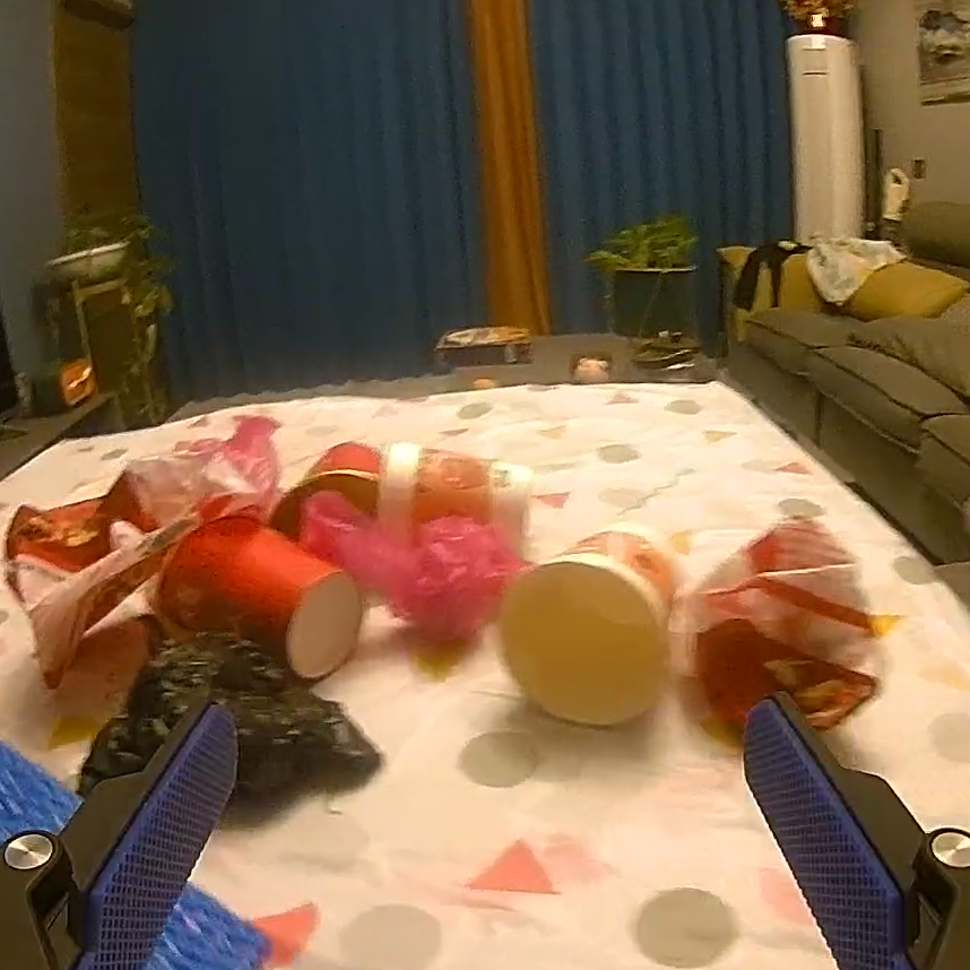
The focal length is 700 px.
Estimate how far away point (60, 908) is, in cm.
6.1
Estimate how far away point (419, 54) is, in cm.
272.0
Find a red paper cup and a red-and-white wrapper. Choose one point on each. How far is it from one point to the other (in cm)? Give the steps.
Red paper cup: pixel (581, 620), depth: about 26.1 cm
Red-and-white wrapper: pixel (79, 557), depth: about 30.2 cm
Offset across the image: about 23.6 cm
Depth offset = 30.2 - 26.1 = 4.1 cm
Total distance = sqrt(offset across the image^2 + depth offset^2) = sqrt(23.6^2 + 4.1^2) = 24.0 cm
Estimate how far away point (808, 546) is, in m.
0.245
